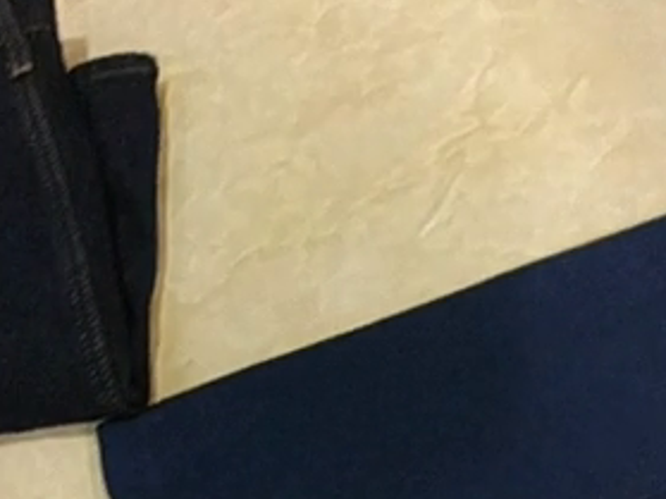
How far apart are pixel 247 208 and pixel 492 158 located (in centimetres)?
11.5

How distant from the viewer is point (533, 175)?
34.8 centimetres

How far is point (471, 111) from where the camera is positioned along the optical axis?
36.8cm

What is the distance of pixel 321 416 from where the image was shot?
327mm

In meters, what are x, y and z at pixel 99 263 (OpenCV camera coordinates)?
(-0.102, 0.005, 0.344)

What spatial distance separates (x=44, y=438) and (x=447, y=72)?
0.257 meters

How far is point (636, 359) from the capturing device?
0.994 ft

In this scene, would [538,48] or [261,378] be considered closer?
[261,378]

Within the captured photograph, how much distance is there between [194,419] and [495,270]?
0.466 feet

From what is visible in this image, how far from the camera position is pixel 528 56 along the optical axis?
0.373 meters

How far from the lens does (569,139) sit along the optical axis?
0.351 meters

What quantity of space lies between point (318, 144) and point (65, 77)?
130mm

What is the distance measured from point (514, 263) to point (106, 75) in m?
0.221

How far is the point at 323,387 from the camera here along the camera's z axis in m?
0.331

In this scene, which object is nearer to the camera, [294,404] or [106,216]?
[294,404]

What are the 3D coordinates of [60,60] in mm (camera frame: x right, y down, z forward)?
(-135, -95, 382)

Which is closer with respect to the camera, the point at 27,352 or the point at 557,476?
the point at 557,476

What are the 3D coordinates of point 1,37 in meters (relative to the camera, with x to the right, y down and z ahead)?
(-0.166, -0.108, 0.376)

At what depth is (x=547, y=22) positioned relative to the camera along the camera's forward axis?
37.8 centimetres

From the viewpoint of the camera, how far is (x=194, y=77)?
418 mm

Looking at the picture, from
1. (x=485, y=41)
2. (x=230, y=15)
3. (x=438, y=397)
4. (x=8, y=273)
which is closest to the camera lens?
(x=438, y=397)

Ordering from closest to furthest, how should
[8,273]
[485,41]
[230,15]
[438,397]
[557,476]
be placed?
[557,476], [438,397], [8,273], [485,41], [230,15]

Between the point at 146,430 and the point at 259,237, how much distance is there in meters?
0.100
